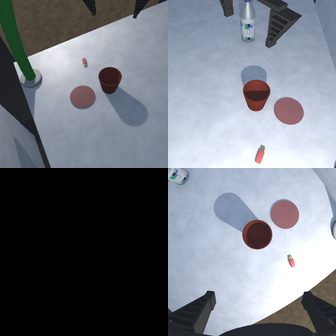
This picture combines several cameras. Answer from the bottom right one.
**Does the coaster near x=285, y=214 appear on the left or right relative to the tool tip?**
right

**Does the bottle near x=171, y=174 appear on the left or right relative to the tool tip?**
left

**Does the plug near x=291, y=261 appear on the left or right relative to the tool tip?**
right

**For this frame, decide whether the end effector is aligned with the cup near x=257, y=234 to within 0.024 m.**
no

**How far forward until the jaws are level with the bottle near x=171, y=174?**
22 cm

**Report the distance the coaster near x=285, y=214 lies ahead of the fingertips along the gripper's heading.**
30 cm

